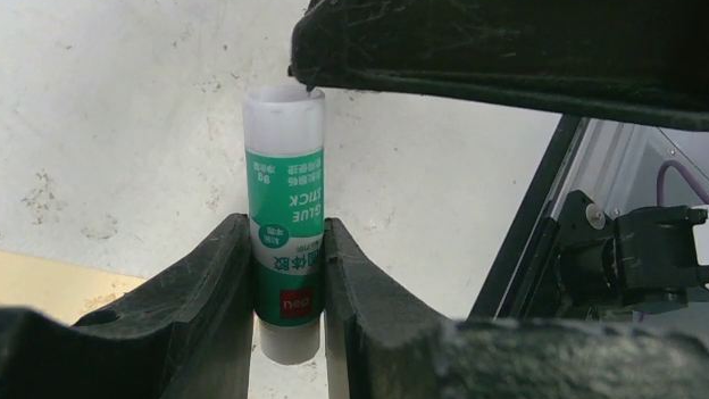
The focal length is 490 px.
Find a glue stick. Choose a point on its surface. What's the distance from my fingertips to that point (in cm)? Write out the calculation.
Where the fingertips would meet: at (287, 228), depth ≈ 14.9 cm
Glue stick: at (281, 108), depth ≈ 10.7 cm
Forward = object depth - fingertip depth = 10.7 - 14.9 = -4.2 cm
Right of the fingertips ≈ 0.0 cm
Down from the fingertips ≈ -3.1 cm
Total distance = √(forward² + right² + down²) = √((-4.2)² + 0.0² + (-3.1)²) = 5.2 cm
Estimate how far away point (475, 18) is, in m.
0.093
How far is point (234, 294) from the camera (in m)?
0.107
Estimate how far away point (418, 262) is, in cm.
46.3
